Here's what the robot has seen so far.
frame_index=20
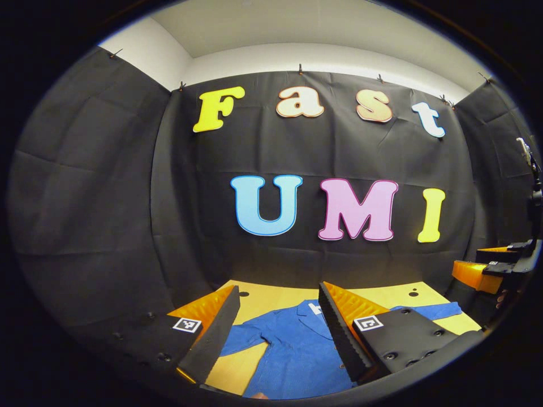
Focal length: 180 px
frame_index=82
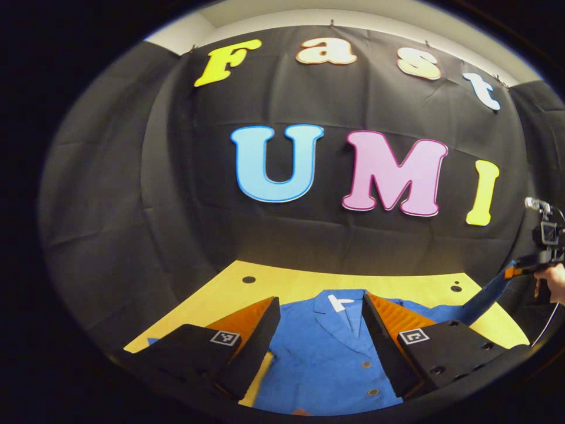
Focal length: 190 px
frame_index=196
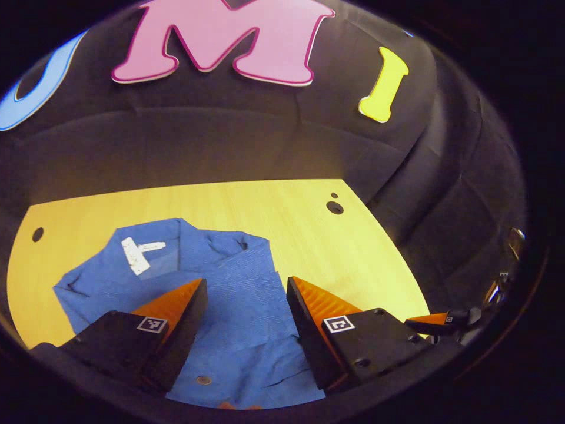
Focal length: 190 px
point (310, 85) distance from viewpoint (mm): 275
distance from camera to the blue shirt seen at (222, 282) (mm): 280
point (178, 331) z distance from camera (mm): 64
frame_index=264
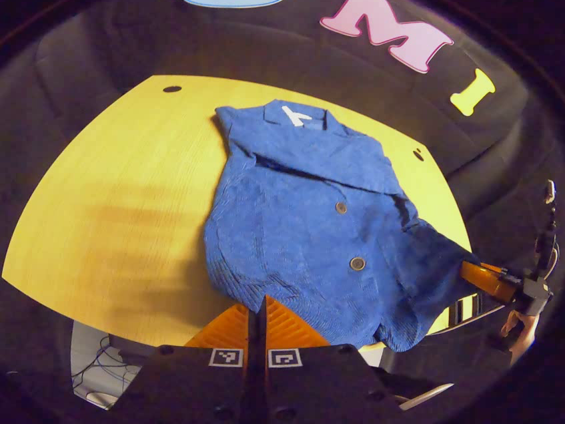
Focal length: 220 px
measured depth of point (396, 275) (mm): 291
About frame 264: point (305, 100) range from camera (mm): 567
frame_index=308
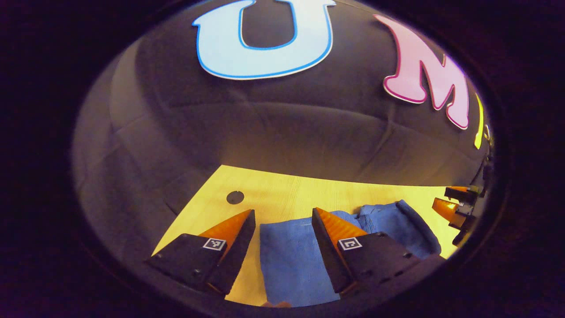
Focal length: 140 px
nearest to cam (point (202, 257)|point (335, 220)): point (202, 257)
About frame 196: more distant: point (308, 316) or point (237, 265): point (237, 265)
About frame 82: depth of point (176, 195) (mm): 751
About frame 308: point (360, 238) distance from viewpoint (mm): 71
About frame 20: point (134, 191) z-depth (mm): 705
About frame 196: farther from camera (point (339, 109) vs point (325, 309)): point (339, 109)
